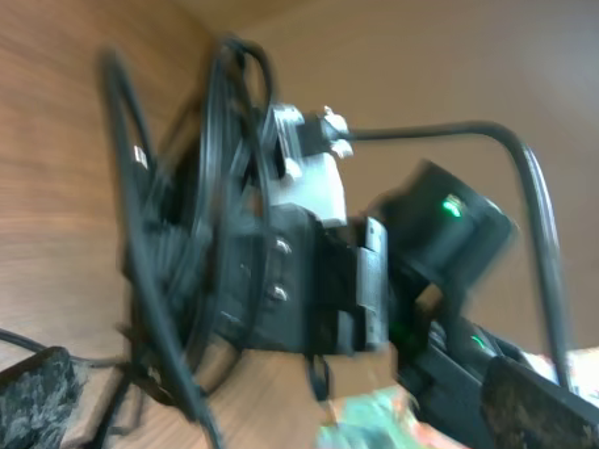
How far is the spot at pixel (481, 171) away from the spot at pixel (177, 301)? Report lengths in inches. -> Estimated: 29.6 in.
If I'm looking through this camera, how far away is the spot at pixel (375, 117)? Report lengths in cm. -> 83.7 cm from the camera.
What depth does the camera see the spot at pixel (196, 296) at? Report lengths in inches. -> That's 6.2 in.
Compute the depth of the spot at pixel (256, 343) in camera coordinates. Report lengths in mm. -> About 174 mm from the camera.
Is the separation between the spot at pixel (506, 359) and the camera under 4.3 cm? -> No.
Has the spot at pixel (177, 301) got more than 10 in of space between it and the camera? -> No.
